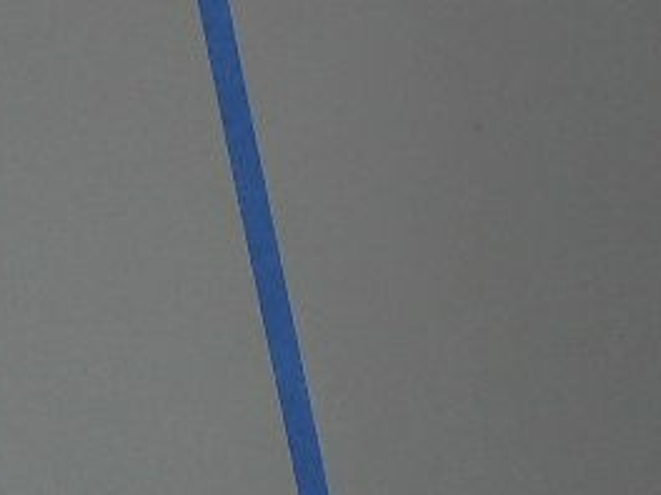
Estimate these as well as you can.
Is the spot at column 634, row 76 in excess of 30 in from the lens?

No

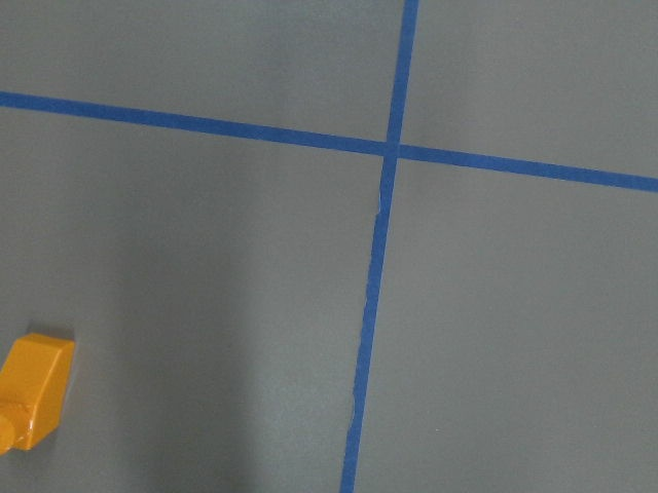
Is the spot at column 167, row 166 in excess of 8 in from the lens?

Yes

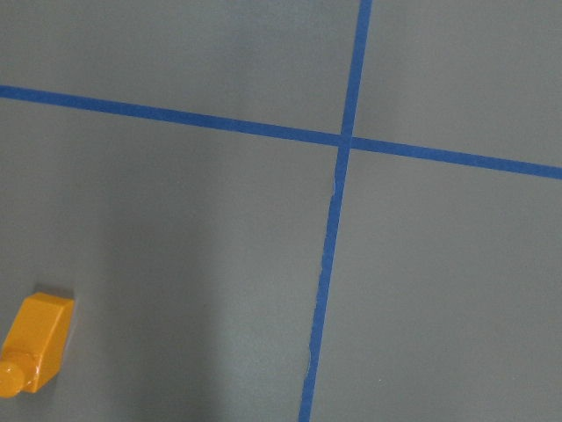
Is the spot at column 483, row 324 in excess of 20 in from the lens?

No

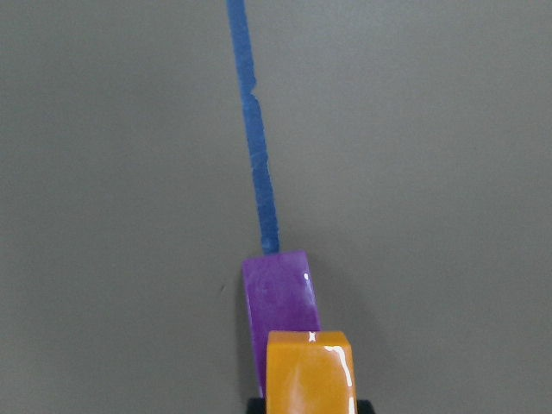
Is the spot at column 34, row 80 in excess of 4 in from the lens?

Yes

